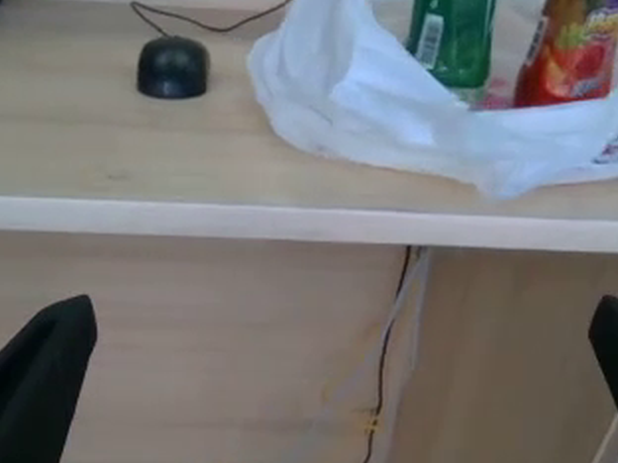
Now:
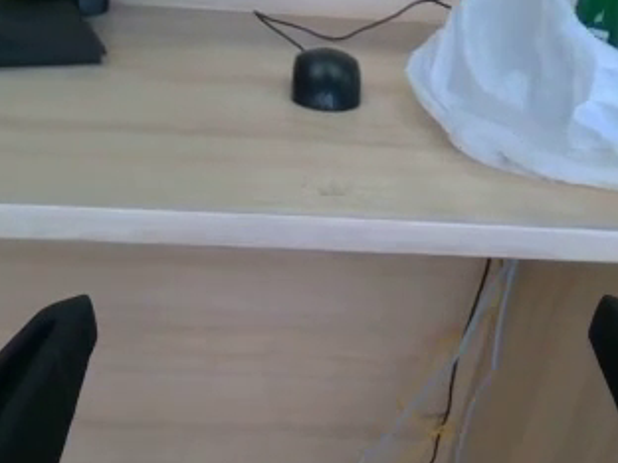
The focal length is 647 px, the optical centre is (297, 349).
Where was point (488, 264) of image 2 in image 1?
[406, 256]
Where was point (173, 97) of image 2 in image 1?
[17, 86]
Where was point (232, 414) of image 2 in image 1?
[164, 408]
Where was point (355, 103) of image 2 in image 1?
[200, 91]
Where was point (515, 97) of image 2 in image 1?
[316, 81]
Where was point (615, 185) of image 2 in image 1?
[411, 167]
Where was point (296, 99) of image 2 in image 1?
[140, 88]
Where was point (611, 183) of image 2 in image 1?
[406, 164]
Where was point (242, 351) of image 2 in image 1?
[168, 344]
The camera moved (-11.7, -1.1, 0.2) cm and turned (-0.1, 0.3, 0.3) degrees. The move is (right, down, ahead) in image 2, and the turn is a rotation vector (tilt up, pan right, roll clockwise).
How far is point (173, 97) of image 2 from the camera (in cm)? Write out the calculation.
In image 1: (17, 86)
Lens distortion: small
With the camera's turn undone = (17, 86) rotated by (0.1, -0.3, -0.3) degrees = (11, 86)
Shift in x = 11 - 173 = -162 px
Pixels from centre = 11 - 297 = -286 px
Depth = (focal length * move right - pixels from centre * move ahead) / shift = (647 * (-11.7) - (-286) * 0.2) / (-162) = (-7569.9 - (-57.2)) / (-162) = -7512.7 / (-162) = 46.4 cm
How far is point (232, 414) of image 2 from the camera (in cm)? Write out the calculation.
In image 1: (164, 408)
Lens distortion: small
With the camera's turn undone = (164, 408) rotated by (0.1, -0.3, -0.3) degrees = (161, 408)
Shift in x = 161 - 232 = -71 px
Pixels from centre = 161 - 297 = -136 px
Depth = (focal length * move right - pixels from centre * move ahead) / shift = (647 * (-11.7) - (-136) * 0.2) / (-71) = (-7569.9 - (-27.2)) / (-71) = -7542.7 / (-71) = 106.2 cm
